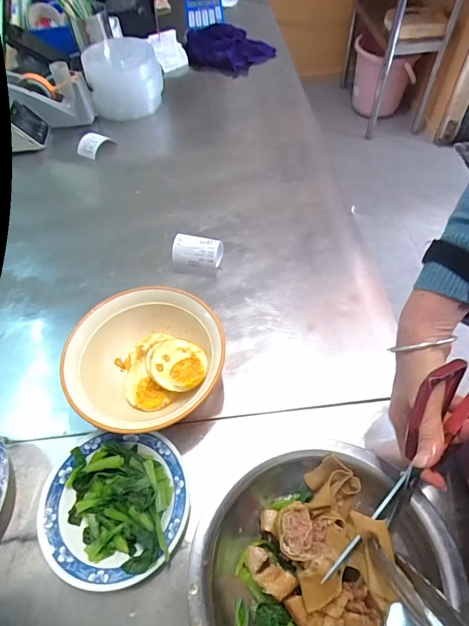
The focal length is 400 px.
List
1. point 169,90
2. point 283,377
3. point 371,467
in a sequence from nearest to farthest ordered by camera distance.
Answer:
point 371,467 < point 283,377 < point 169,90

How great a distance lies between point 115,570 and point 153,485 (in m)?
0.090

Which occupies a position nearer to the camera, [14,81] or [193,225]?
[193,225]

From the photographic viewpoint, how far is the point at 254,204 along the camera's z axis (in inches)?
30.81

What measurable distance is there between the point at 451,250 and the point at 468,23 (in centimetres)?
189.4

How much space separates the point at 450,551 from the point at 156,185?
29.28 inches

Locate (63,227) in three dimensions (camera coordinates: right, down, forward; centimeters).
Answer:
(-33.2, -16.6, 78.3)

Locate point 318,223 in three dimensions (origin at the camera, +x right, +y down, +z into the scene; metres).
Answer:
(0.159, -0.168, 0.759)

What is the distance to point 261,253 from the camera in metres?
0.725

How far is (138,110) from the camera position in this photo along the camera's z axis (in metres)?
0.986

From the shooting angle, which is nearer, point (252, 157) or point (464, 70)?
point (252, 157)

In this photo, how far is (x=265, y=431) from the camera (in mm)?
634

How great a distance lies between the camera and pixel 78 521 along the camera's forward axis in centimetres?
46.1

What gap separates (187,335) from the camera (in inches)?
23.40

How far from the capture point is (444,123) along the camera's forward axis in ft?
6.281

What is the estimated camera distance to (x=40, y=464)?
53.3 centimetres

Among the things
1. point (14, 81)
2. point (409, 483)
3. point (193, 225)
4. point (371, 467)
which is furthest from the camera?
point (14, 81)

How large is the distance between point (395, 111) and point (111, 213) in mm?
1760

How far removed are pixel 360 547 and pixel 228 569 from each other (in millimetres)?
160

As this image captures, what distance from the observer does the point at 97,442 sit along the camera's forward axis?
0.500 m

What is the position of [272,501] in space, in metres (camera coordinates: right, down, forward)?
(0.045, 0.224, 0.482)

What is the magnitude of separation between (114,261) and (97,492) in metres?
0.387

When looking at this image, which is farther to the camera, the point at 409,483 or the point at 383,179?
the point at 383,179
